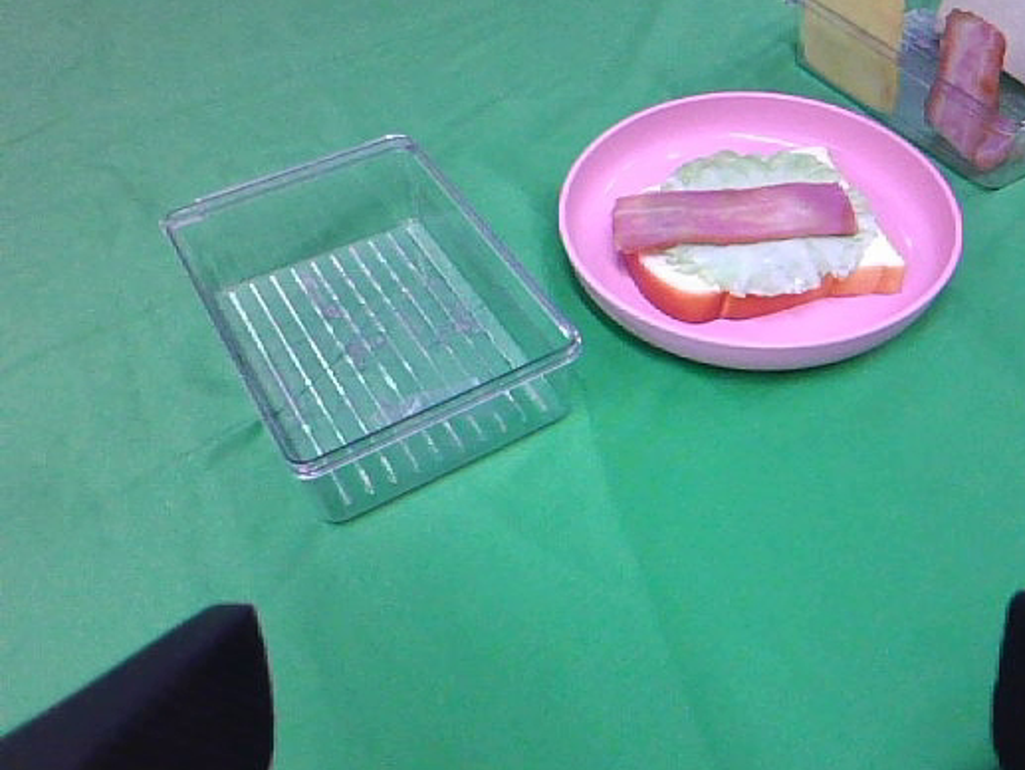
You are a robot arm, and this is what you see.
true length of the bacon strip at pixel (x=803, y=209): 125 millimeters
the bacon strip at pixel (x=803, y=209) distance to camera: 511 millimeters
